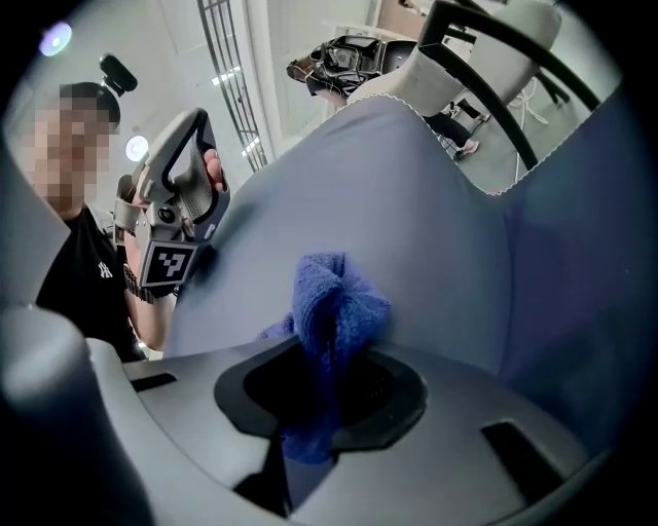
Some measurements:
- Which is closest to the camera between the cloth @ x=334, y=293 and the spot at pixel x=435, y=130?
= cloth @ x=334, y=293
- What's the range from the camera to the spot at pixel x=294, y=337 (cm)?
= 8.6
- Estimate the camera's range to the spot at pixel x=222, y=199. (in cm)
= 14.1
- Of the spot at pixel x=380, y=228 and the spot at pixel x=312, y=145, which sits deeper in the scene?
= spot at pixel x=312, y=145
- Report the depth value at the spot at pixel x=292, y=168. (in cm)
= 19.7
